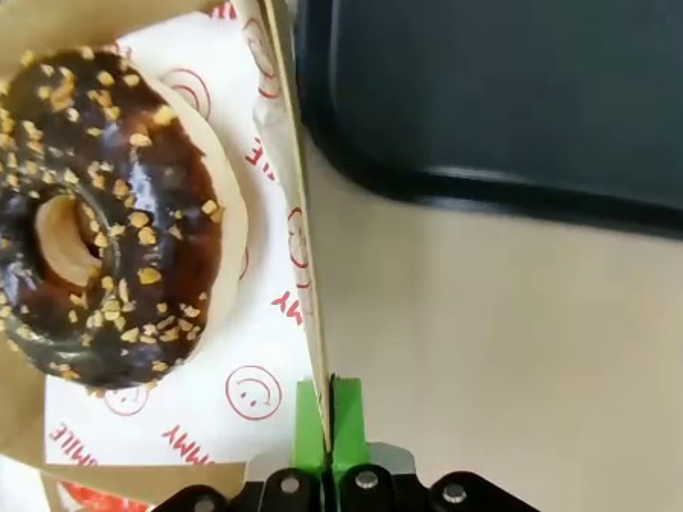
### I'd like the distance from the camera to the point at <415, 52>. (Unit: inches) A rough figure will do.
The camera is 10 inches from the point at <415, 52>.

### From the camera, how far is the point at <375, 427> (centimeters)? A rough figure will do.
Approximately 31 centimeters.

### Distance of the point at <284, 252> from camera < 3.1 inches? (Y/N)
N

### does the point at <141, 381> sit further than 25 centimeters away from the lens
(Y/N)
N

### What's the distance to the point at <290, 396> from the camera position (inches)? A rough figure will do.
Close to 6 inches.

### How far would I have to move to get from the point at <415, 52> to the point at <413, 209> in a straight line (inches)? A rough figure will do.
Just about 3 inches.

